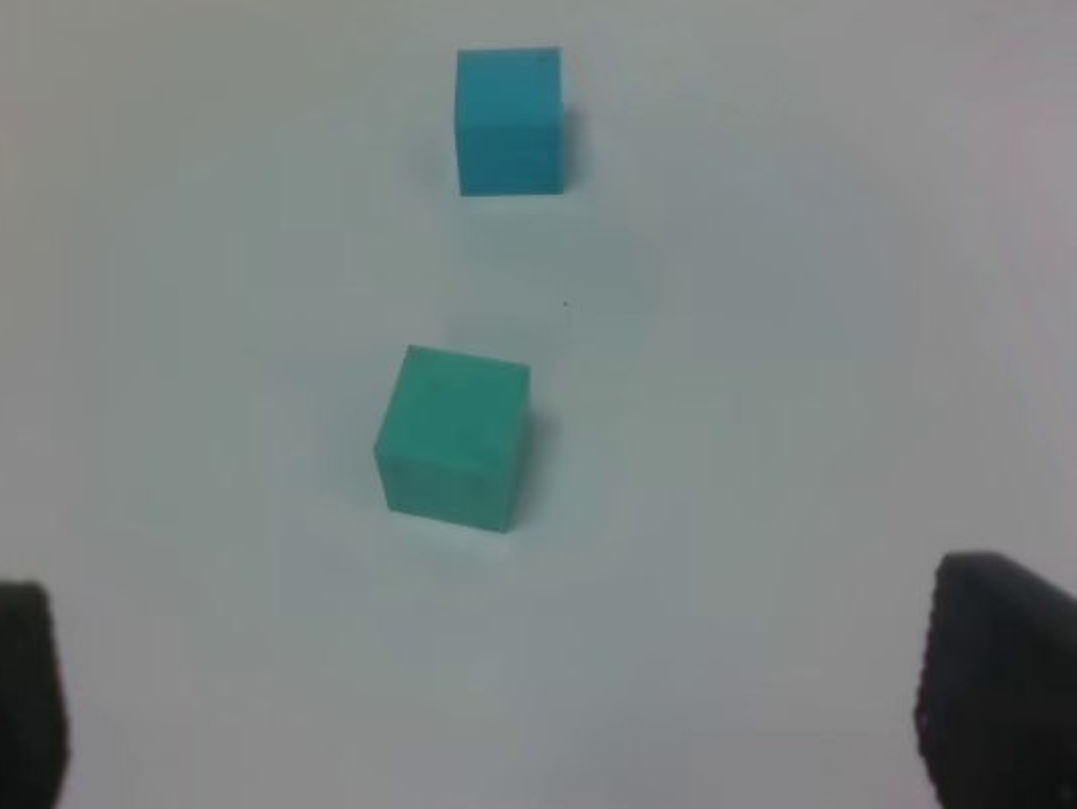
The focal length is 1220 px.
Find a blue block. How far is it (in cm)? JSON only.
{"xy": [508, 127], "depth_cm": 45.1}
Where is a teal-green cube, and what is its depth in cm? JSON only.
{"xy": [450, 446], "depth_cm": 36.3}
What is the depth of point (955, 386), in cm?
41.9
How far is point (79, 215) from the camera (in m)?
0.486
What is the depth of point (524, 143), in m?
0.458
